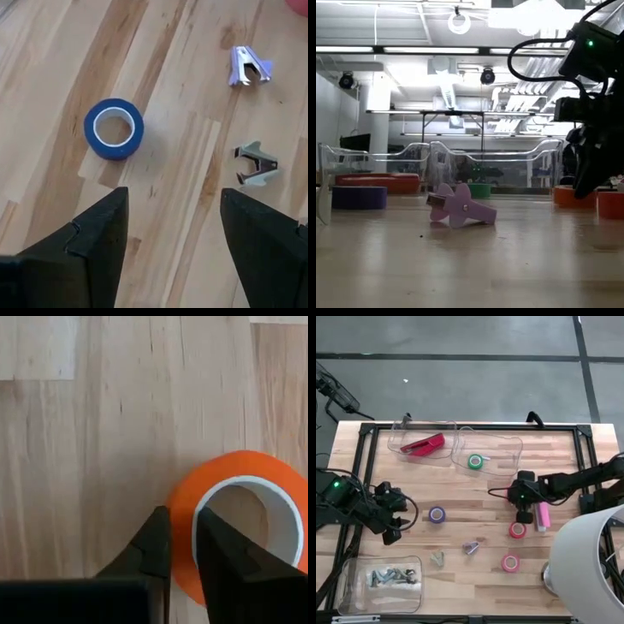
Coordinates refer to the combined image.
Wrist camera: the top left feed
Prompt: Say whether the arm needs to shift left or right to align with the purple roll @ (x=114, y=128).
Response: Looks like left.

Prompt: Approach-axis distance from fingertips to the purple roll @ (x=114, y=128), please. A rough figure will do.
Response: The purple roll @ (x=114, y=128): 0.20m.

